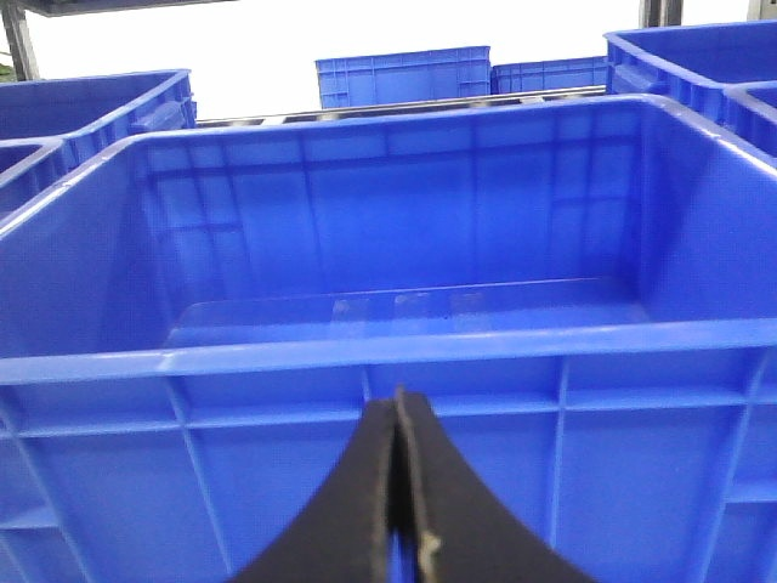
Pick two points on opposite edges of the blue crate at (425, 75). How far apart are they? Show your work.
Actual size ≈ 39.5 cm
Endpoints: (320, 84), (489, 70)
Size in pixels = √((489 - 320)² + (84 - 70)²) = 170 px
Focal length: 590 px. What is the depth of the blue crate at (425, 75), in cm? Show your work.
Depth = focal length · actual size / size in pixels = 590 · 39.5 / 170 = 137.1 cm
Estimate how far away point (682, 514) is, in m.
0.230
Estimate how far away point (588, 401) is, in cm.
20.3
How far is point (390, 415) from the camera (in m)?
0.103
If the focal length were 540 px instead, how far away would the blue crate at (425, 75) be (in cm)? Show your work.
Depth = focal length · actual size / size in pixels = 540 · 39.5 / 170 = 125.5 cm
